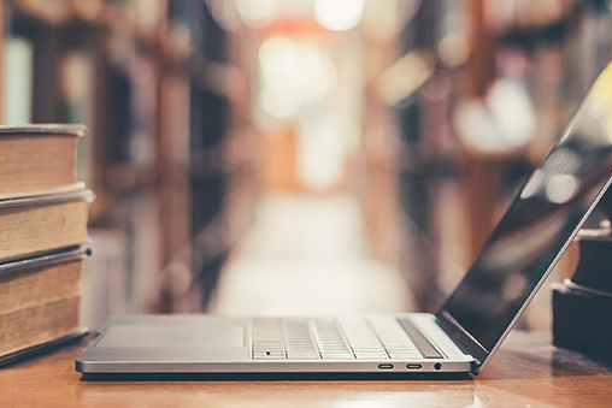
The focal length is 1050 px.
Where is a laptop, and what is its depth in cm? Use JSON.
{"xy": [466, 302], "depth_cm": 60.8}
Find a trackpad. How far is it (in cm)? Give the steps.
Location: (174, 336)
Edge pixels: (100, 340), (243, 335)
Span in the image = sqrt((243 - 100)**2 + (340 - 335)**2) = 143 px
Actual span ~ 8.0 cm
Distance from the camera = focal length * actual span / span in the image = 1050 * 8.0 / 143 = 58.7 cm
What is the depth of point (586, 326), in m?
0.622
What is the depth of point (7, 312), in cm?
57.1
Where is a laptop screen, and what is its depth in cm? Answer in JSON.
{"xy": [560, 196], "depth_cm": 57.6}
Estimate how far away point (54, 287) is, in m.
0.607
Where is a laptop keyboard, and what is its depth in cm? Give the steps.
Location: (336, 338)
Edge pixels: (252, 336), (430, 343)
Span in the image = sqrt((430 - 252)**2 + (343 - 336)**2) = 178 px
Actual span ~ 9.9 cm
Distance from the camera = focal length * actual span / span in the image = 1050 * 9.9 / 178 = 58.4 cm
